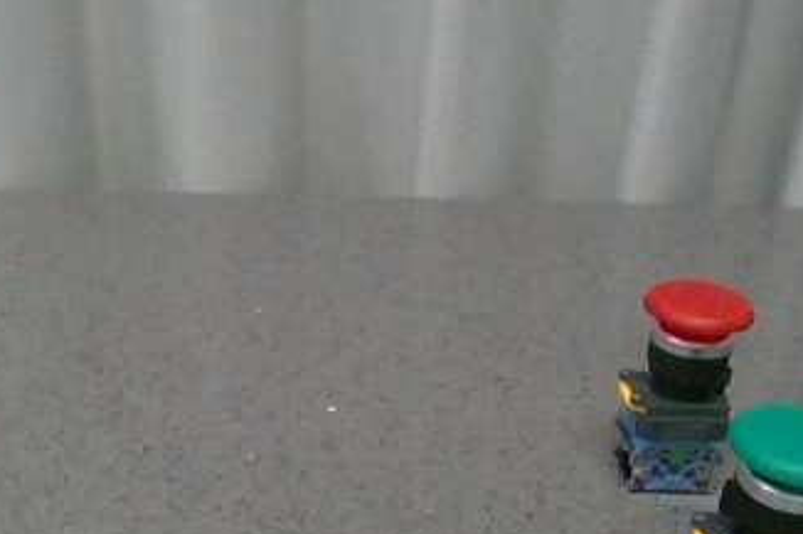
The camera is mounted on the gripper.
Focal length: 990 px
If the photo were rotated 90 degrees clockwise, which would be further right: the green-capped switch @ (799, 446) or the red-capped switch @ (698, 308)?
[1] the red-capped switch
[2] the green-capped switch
1

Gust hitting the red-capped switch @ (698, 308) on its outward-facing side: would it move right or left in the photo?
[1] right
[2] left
2

